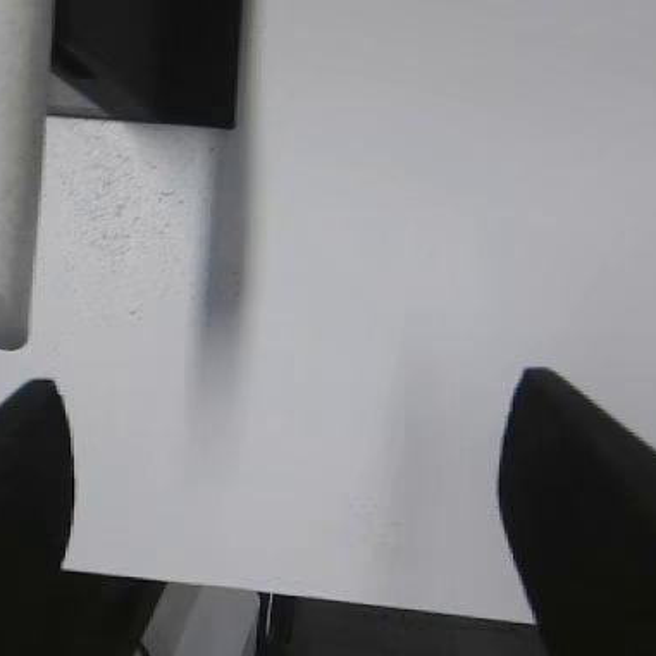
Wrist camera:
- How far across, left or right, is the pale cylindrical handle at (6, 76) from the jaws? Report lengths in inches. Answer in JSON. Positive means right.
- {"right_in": -2.5}
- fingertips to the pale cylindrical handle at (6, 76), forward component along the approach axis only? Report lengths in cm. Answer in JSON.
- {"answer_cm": 10.1}
